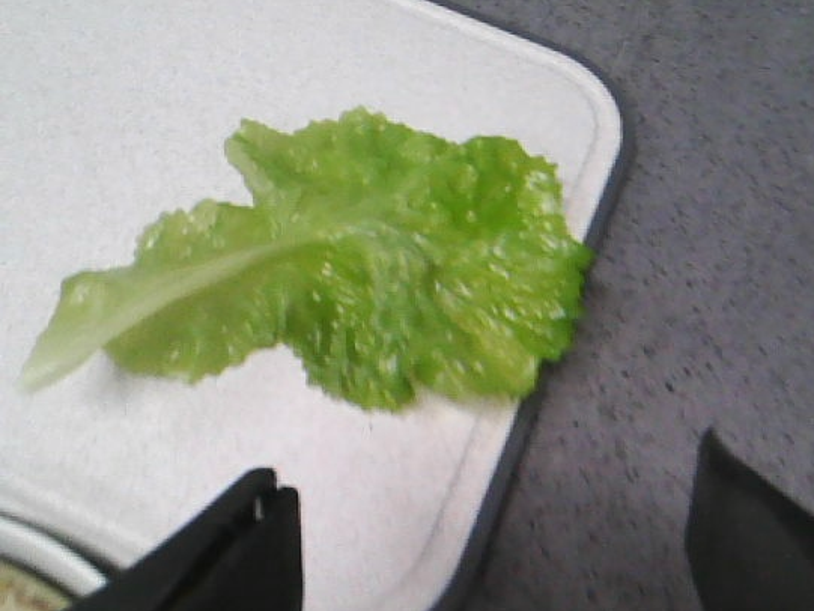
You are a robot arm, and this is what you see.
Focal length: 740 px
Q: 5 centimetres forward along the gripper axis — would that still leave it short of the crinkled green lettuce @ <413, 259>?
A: yep
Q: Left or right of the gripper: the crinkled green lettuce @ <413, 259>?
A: left
